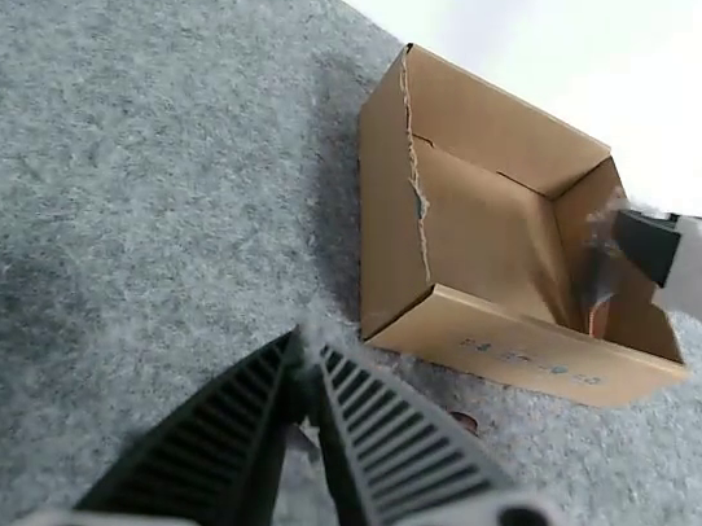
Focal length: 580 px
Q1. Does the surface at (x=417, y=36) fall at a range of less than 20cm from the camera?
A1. no

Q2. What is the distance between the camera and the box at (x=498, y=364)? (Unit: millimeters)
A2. The camera is 256mm from the box at (x=498, y=364).

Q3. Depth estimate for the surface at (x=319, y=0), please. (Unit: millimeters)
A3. The depth is 369mm.

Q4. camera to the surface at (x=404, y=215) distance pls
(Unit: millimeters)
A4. The depth is 240mm.

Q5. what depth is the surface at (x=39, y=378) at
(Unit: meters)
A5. I'd estimate 0.171m.

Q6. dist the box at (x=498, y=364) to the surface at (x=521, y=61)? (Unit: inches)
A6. Straight line: 9.1in.

